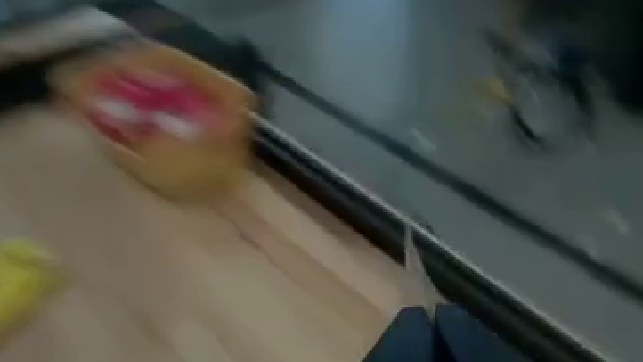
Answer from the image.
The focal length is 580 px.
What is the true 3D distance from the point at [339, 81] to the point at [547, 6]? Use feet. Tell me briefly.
4 ft or so.
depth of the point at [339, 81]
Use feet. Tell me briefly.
8 ft from the camera.
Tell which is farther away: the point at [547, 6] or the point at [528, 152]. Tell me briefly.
The point at [547, 6] is more distant.
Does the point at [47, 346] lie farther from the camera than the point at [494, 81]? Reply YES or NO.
NO.
